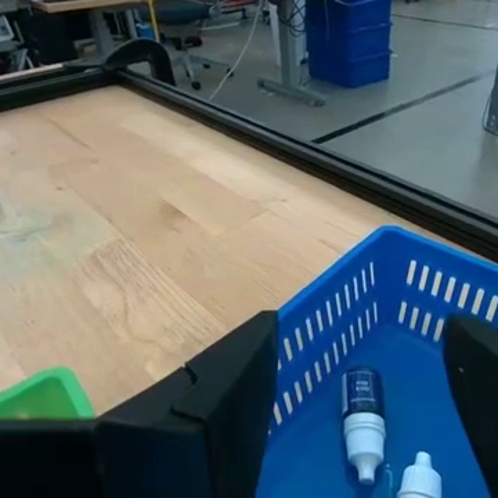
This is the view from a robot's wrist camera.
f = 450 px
How far the fingers are from the small bottle at (361, 382)? Reply in plain English. That's about 3.8in.
